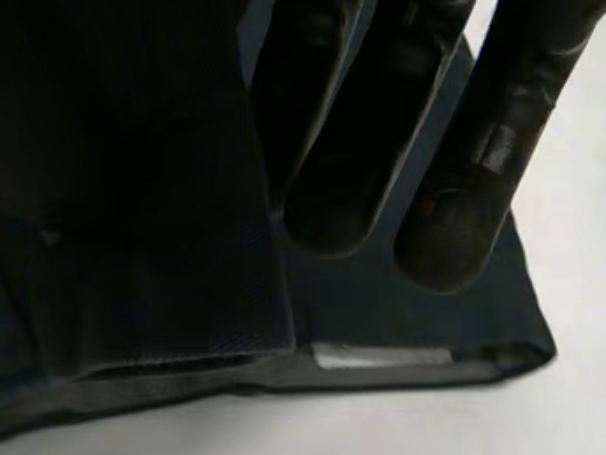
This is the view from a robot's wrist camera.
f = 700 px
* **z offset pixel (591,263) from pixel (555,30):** 0.276 meters
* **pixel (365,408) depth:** 0.270 meters
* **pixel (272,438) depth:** 0.241 meters
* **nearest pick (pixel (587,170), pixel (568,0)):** pixel (568,0)
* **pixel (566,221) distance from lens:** 0.397 meters
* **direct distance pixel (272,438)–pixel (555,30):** 0.171 meters
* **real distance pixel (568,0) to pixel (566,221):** 0.305 meters
